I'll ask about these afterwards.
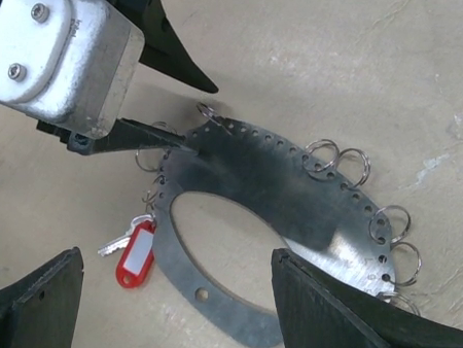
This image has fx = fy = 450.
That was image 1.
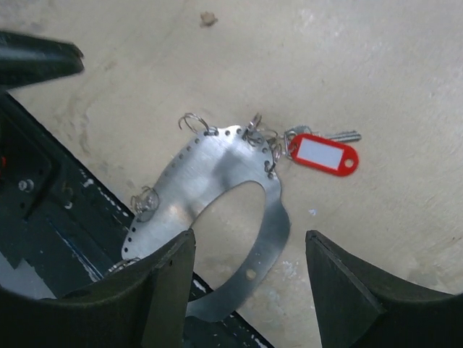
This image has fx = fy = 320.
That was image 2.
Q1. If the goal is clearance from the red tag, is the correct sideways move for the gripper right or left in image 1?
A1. right

